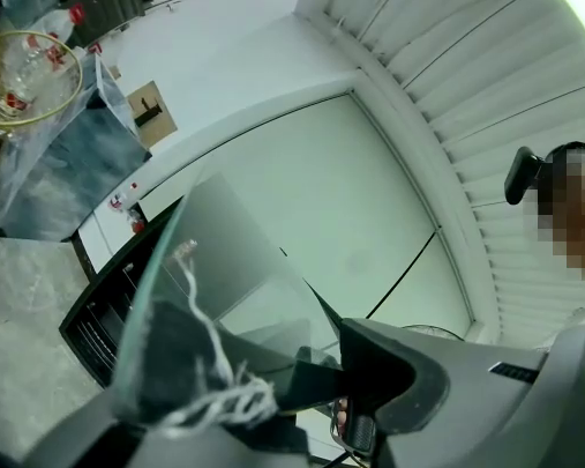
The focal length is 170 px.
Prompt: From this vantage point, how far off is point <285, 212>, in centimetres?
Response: ~119.2 cm

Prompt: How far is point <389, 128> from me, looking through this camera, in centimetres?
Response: ~135.9 cm

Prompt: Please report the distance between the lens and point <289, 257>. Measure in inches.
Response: ~45.9 in

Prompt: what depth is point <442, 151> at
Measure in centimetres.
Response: ~118.3 cm

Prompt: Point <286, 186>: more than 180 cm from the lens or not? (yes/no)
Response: No

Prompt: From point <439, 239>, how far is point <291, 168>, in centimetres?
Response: ~170.6 cm

